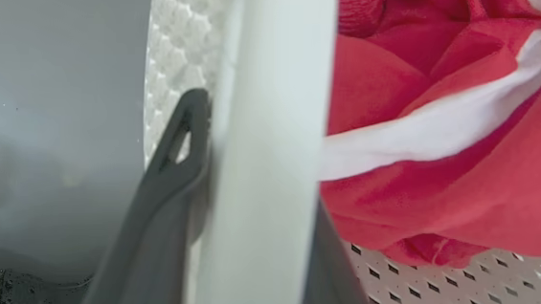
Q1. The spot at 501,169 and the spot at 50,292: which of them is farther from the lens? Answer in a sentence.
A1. In terms of distance to the camera, between the spot at 501,169 and the spot at 50,292 the larger belongs to the spot at 50,292.

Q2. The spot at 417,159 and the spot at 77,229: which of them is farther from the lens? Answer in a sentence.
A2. In terms of distance to the camera, between the spot at 417,159 and the spot at 77,229 the larger belongs to the spot at 77,229.

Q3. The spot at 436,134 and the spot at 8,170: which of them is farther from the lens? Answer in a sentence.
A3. In terms of distance to the camera, between the spot at 436,134 and the spot at 8,170 the larger belongs to the spot at 8,170.

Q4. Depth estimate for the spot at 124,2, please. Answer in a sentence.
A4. From where the picture was taken, the spot at 124,2 is about 361 millimetres away.

